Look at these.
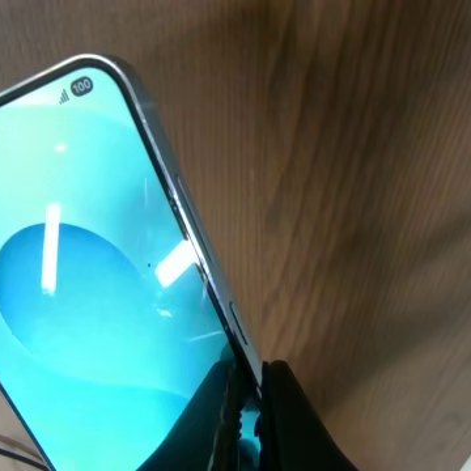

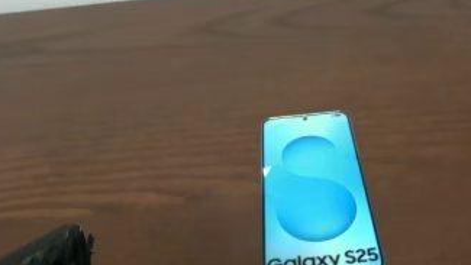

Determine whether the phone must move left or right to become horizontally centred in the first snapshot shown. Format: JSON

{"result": "right"}

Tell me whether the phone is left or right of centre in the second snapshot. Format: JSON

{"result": "right"}

